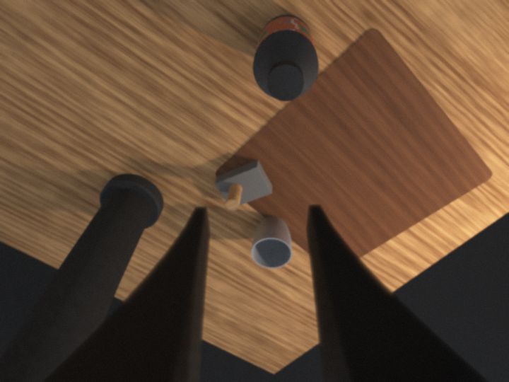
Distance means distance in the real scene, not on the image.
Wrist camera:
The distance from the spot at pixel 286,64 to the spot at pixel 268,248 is 0.333 metres.
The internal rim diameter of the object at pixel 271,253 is 0.054 metres.
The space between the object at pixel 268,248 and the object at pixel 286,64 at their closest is 0.210 metres.
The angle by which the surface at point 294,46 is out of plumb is 30 deg.
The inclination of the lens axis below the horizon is 56 deg.
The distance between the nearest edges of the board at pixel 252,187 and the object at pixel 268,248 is 0.042 metres.
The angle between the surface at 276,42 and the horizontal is 60 deg.
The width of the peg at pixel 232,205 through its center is 0.017 metres.
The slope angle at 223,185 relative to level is 0 deg.
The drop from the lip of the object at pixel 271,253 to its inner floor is 0.056 metres.
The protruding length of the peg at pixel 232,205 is 0.039 metres.
